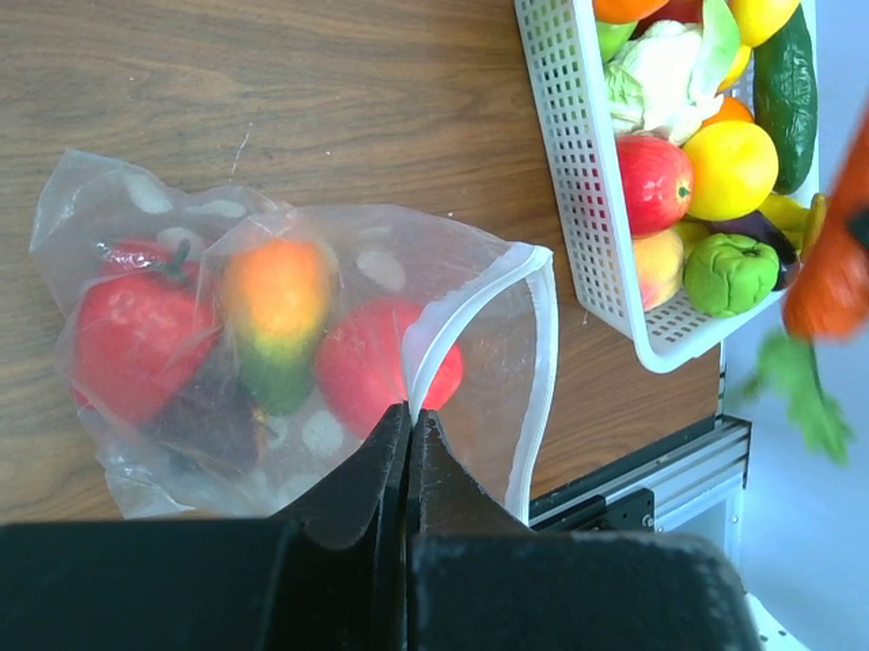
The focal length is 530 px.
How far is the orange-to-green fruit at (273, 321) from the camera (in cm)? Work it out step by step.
True size ≈ 9.1 cm
Edges: (265, 412), (282, 239)
Size in the image = √((282 − 265)² + (412 − 239)²) = 174 px
Distance from the camera = focal length × true size ÷ size in the image = 530 × 9.1 ÷ 174 = 27.7 cm
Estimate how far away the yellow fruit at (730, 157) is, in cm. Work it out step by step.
True size ≈ 7.4 cm
Edges: (727, 121), (735, 217)
Size in the image = √((735 − 727)² + (217 − 121)²) = 96 px
Distance from the camera = focal length × true size ÷ size in the image = 530 × 7.4 ÷ 96 = 40.9 cm
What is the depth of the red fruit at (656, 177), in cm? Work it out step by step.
True size ≈ 6.8 cm
Edges: (650, 136), (665, 228)
Size in the image = √((665 − 650)² + (228 − 136)²) = 93 px
Distance from the camera = focal length × true size ÷ size in the image = 530 × 6.8 ÷ 93 = 38.8 cm
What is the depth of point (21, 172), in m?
0.277
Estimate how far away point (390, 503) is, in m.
0.083
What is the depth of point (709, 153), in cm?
40.1
